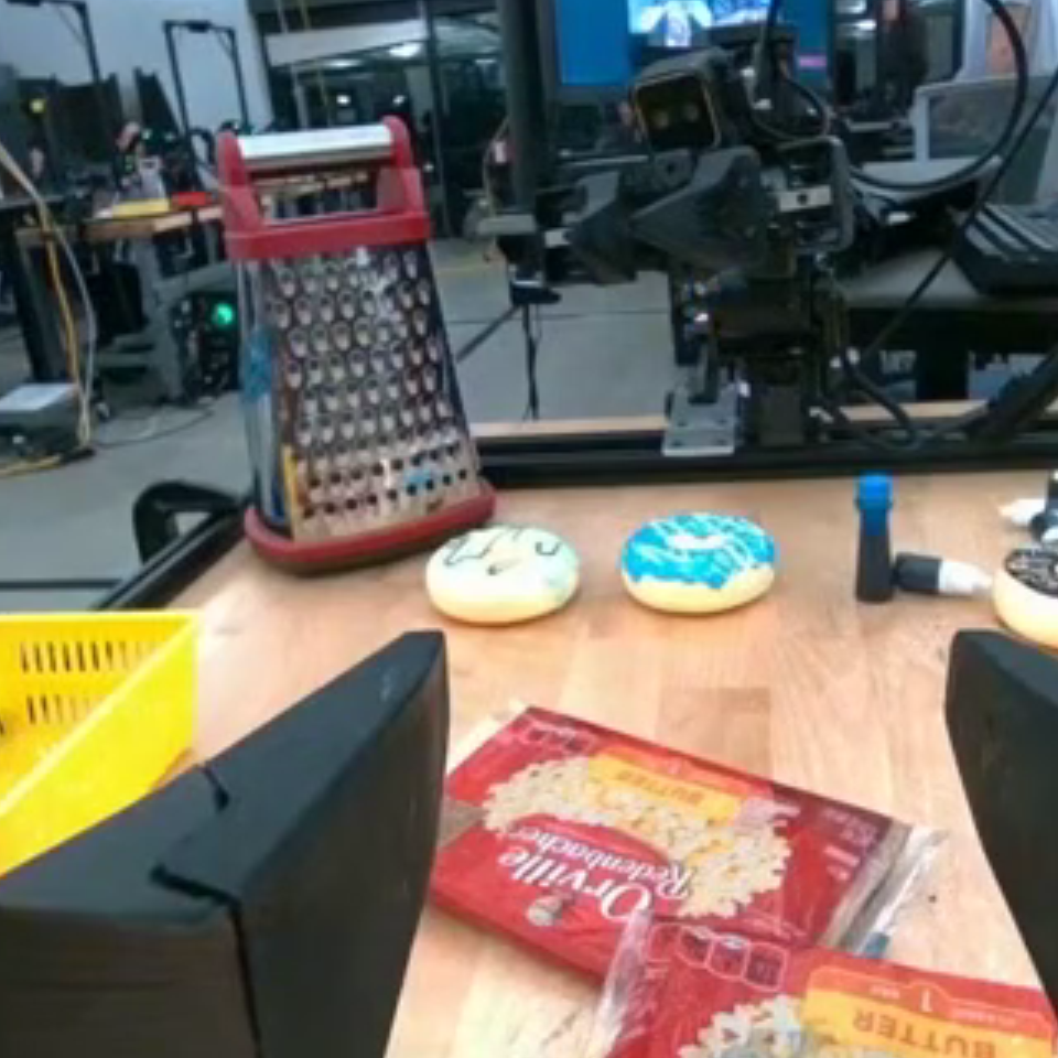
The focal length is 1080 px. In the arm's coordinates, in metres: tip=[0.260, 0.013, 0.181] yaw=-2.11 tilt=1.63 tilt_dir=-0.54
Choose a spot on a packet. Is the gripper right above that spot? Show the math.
Packet: at (669, 834)
Spot straight below the gripper: below the picture
Error right in the picture: about -0.003 m
Error up in the picture: about 0.214 m
Picture right, in the arm's axes = (cos(yaw), sin(yaw)) = (cos(-2.11), sin(-2.11)) = (-0.513, -0.858)
Picture up, in the arm's axes = (-sin(yaw), cos(yaw)) = (0.858, -0.513)
Move = error right * picture right + error up * picture up = -0.003 * (-0.513, -0.858) + 0.214 * (0.858, -0.513) = (0.185, -0.107) m
Goal = tip + move = (0.260, 0.013) + (0.185, -0.107) = (0.445, -0.094) m
Length of the move = sqrt(0.185^2 + (-0.107)^2) = 0.214 m
Lined up (within 0.02 m)? 0.214 >= 0.02, so no
